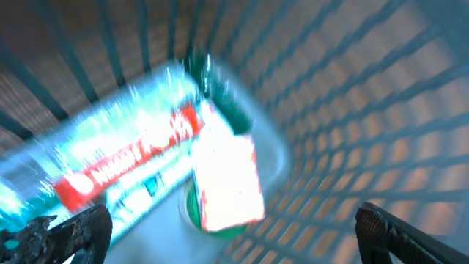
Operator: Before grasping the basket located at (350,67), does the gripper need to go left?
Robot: No.
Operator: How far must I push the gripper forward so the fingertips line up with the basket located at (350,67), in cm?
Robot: About 16.5 cm, forward only.
